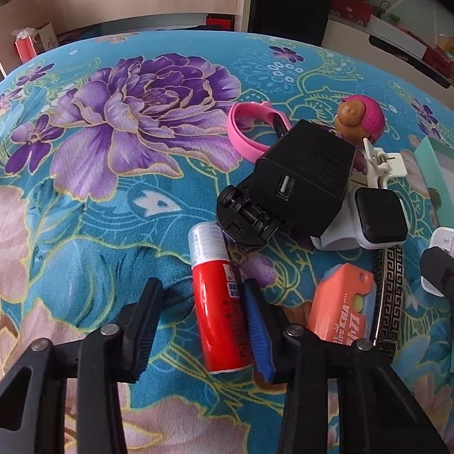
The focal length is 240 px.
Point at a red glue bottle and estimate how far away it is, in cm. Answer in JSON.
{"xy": [220, 313], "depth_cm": 10.0}
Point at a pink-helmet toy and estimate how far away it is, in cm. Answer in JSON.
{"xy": [361, 117], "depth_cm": 12.1}
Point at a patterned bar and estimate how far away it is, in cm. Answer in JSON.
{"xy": [386, 289], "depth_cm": 10.7}
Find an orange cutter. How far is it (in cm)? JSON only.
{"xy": [338, 307], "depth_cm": 10.0}
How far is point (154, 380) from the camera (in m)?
0.099
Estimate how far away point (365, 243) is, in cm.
9.8
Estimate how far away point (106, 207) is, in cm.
14.5
